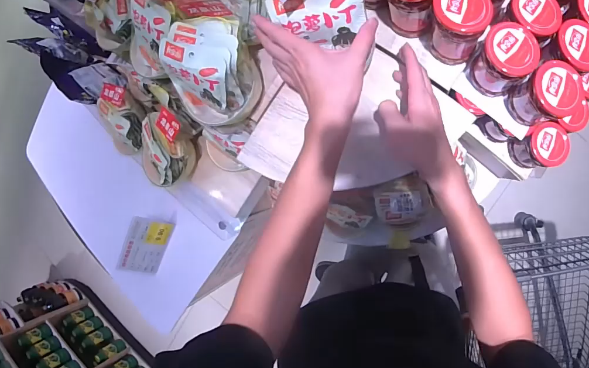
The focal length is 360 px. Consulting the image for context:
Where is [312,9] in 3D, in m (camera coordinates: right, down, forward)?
(0.016, -0.189, 0.358)

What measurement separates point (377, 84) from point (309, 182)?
7.43 inches

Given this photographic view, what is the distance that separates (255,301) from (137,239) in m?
0.489

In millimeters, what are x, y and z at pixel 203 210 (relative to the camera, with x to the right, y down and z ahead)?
(-193, 55, 752)

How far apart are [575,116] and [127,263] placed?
909mm

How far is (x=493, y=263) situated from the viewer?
1.134 ft

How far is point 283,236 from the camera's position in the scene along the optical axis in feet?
1.217

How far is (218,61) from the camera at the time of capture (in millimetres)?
394

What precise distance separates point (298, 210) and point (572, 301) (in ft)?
2.958

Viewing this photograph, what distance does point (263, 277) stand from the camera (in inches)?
14.54

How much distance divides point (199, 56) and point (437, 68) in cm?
30.6

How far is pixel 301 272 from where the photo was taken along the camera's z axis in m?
0.387

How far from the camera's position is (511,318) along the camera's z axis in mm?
332

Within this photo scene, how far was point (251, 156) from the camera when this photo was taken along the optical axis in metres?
0.532

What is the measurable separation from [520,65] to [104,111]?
690 millimetres

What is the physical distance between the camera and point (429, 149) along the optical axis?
366 millimetres

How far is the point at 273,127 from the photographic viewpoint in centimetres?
52.3

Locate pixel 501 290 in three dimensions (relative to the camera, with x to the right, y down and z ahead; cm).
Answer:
(22.8, 11.6, 34.0)
